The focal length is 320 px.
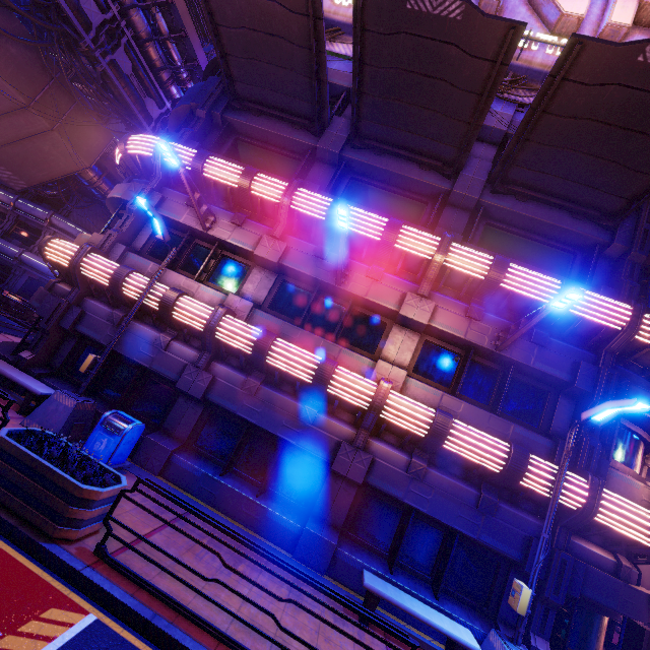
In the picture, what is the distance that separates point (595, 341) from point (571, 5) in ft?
35.9

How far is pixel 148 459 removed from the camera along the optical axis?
8.89 meters

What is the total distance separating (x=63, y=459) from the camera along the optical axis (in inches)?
213

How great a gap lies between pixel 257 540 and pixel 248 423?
2.86 metres

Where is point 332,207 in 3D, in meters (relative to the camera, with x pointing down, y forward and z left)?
(-3.56, 9.88, -0.23)

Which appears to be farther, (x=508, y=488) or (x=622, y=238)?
(x=622, y=238)

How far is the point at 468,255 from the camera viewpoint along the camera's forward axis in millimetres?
9188

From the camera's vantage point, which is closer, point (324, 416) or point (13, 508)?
point (13, 508)

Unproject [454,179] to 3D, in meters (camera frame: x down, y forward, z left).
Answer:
(-4.92, 10.97, -4.37)

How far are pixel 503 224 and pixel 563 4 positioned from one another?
7294 mm

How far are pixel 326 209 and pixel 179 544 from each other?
911 centimetres

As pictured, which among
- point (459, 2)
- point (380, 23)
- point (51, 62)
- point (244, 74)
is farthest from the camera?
point (51, 62)

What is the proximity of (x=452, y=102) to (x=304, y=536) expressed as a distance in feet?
40.5

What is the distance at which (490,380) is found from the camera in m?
9.69

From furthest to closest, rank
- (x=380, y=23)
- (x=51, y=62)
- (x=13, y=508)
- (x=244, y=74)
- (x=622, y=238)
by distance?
(x=51, y=62), (x=244, y=74), (x=622, y=238), (x=380, y=23), (x=13, y=508)

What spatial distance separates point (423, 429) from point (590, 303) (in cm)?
560

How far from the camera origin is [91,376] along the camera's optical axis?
8711mm

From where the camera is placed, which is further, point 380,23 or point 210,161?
point 210,161

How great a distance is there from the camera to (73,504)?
16.4 feet

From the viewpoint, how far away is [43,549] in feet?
15.5

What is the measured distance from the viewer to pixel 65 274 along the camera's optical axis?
1136 cm

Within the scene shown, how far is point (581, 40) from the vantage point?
683 centimetres

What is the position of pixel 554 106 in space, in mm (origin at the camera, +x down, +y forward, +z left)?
(-5509, 8180, -5764)
